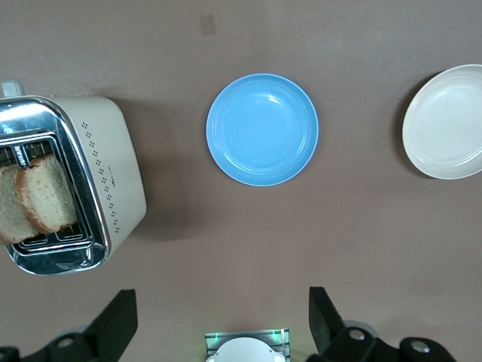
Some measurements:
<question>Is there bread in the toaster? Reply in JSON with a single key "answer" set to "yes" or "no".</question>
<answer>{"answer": "yes"}</answer>
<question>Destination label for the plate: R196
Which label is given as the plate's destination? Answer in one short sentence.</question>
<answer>The plate's destination label is R196.</answer>
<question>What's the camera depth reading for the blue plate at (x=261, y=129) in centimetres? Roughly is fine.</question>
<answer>53cm</answer>
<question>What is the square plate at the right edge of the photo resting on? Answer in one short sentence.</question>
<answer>The plate at the right edge is round, not square, and it rests on a plain greyish-brown surface.</answer>
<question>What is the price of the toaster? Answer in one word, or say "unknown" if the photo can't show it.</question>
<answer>Unknown</answer>
